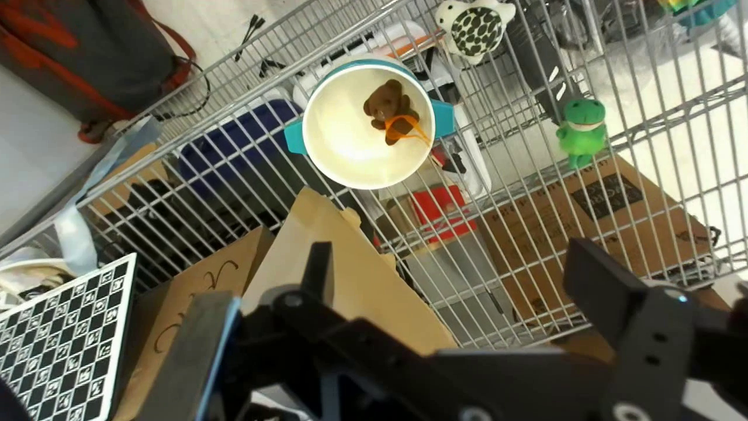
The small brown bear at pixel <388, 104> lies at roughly 41.5 centimeters from the camera.
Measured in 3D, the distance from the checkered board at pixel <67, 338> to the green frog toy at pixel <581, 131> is 59.8 centimeters.
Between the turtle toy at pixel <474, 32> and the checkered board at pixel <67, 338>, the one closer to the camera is the turtle toy.
